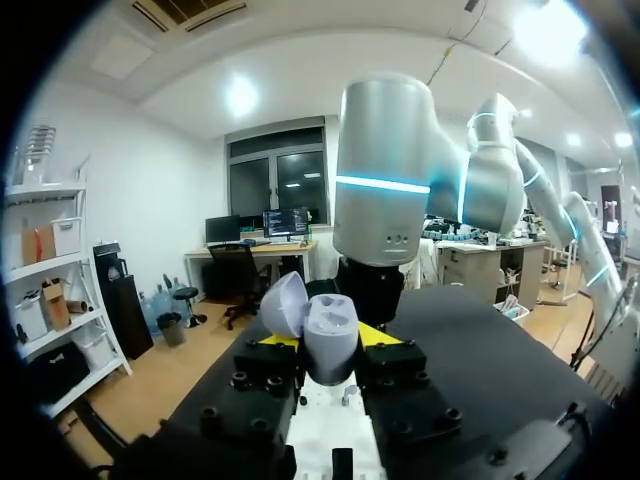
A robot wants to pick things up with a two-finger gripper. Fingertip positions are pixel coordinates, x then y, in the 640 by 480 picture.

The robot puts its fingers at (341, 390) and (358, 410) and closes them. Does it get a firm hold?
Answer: Yes

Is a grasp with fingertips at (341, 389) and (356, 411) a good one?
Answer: Yes

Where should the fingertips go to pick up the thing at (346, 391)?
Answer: [[335, 402], [362, 396]]

